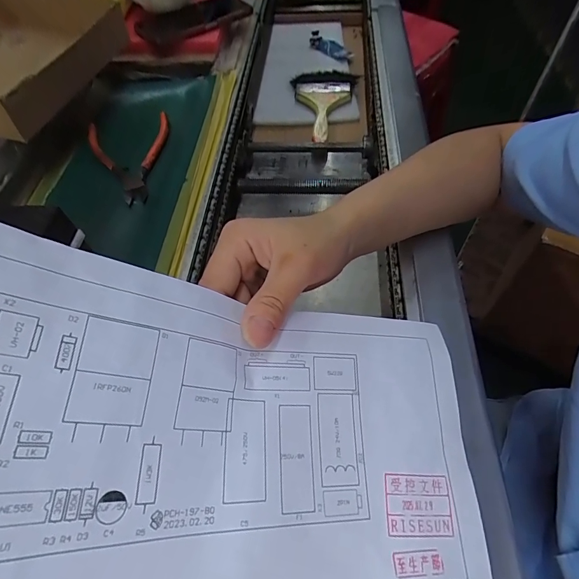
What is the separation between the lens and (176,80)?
0.55 m

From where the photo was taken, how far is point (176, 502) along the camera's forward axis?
0.518 ft

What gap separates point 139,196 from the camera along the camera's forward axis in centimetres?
39.8

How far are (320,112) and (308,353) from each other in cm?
52.9

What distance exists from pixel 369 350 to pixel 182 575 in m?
0.14

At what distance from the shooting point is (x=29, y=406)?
13.3 cm

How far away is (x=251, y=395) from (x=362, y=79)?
672 millimetres

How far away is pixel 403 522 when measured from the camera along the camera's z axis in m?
0.19

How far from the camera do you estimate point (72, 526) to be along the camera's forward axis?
0.434 ft

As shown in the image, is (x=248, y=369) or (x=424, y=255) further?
(x=424, y=255)

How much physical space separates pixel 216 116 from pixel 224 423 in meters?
0.40

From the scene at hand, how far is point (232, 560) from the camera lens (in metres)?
0.16

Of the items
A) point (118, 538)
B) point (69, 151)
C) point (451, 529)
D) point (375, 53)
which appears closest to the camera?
point (118, 538)

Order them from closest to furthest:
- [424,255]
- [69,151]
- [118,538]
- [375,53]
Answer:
[118,538], [424,255], [69,151], [375,53]

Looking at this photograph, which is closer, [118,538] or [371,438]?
[118,538]

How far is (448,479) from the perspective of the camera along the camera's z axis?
0.681ft

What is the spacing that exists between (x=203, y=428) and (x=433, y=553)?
5.16 inches

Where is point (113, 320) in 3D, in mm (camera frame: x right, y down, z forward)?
(-73, 13, 158)

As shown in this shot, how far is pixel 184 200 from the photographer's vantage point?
14.90 inches

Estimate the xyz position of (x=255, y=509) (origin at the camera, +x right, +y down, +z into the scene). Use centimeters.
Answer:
(-1.6, 10.0, 17.4)

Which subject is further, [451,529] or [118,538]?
[451,529]

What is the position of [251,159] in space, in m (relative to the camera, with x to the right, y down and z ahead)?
(-0.059, -0.203, 0.595)

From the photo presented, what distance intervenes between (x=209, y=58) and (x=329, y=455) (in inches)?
22.53
